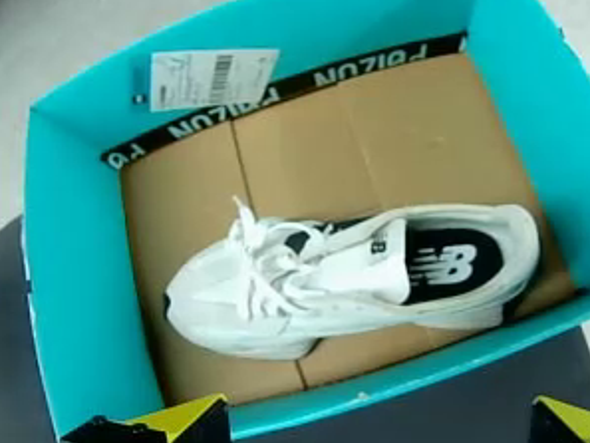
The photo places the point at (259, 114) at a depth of 16.6 inches.
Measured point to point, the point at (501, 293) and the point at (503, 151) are 6.7 inches apart.
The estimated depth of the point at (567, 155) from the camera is 10.4 inches.
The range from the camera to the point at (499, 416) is 11.6 inches.
